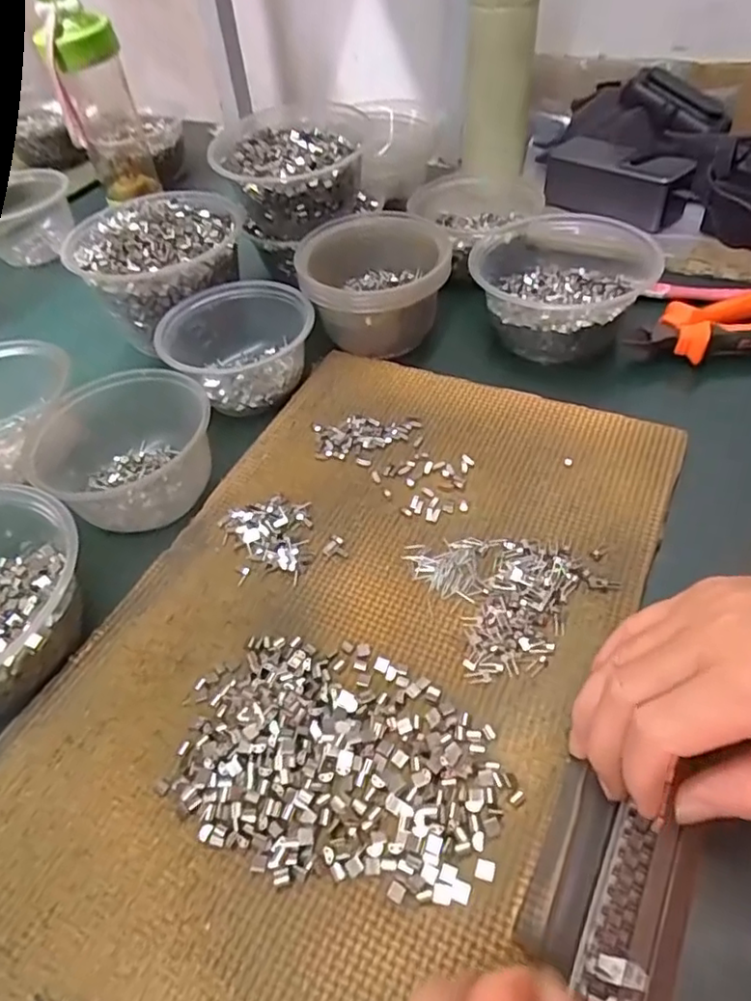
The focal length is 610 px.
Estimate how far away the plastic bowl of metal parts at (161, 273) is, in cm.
52.2
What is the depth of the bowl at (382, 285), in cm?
48.5
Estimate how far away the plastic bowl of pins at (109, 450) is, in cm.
41.3
